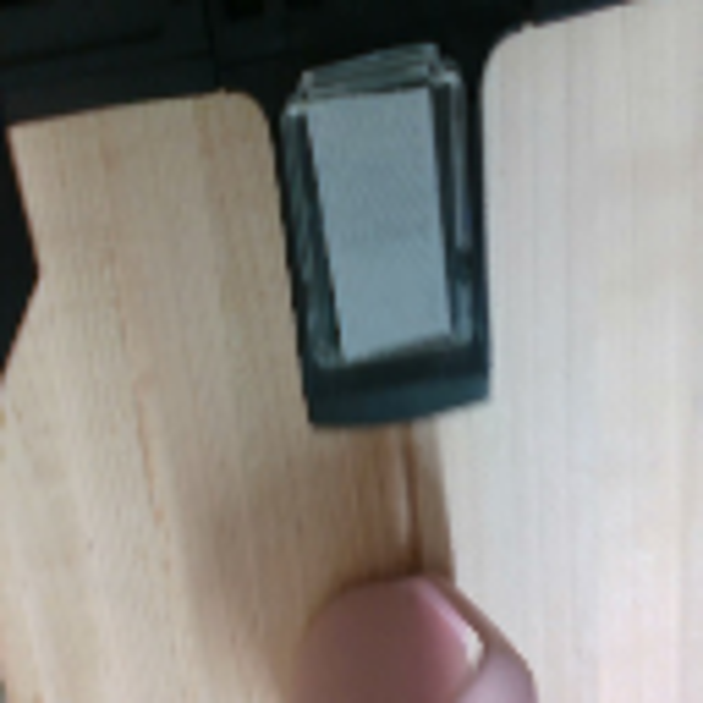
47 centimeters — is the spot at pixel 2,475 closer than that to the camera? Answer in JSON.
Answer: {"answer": true}
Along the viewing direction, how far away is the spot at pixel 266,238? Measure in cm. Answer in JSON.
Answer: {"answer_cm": 26.1}
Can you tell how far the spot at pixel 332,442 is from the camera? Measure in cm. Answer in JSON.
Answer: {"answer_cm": 28.3}
